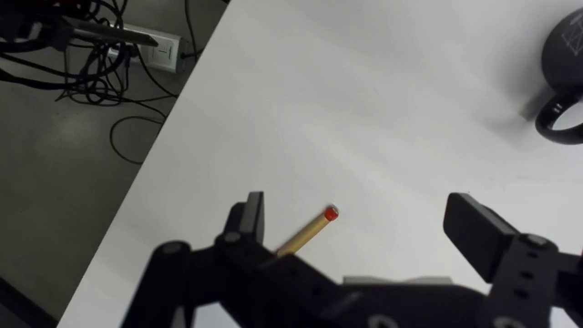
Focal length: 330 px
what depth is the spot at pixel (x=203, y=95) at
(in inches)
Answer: 14.4 in
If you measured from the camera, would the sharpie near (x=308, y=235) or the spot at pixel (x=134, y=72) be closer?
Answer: the sharpie near (x=308, y=235)
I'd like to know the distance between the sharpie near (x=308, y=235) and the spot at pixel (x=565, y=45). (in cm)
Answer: 28.0 cm
